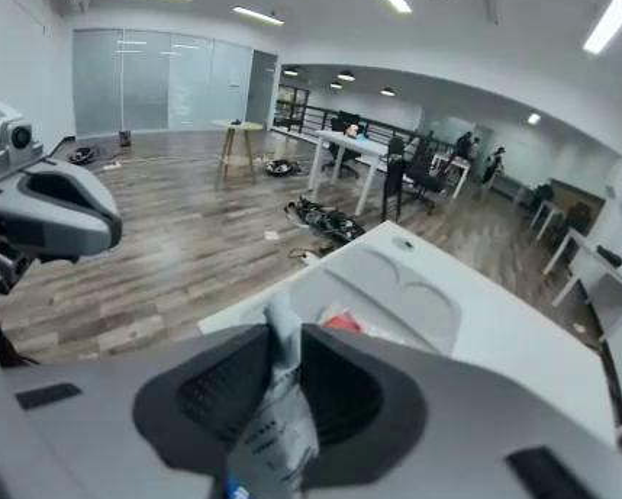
So how far away from us is the tray at (x=422, y=302) in this picture, in metres? Digits only.
Answer:
0.28
The red packet — depth, in metres? Digits only.
Answer:
0.22
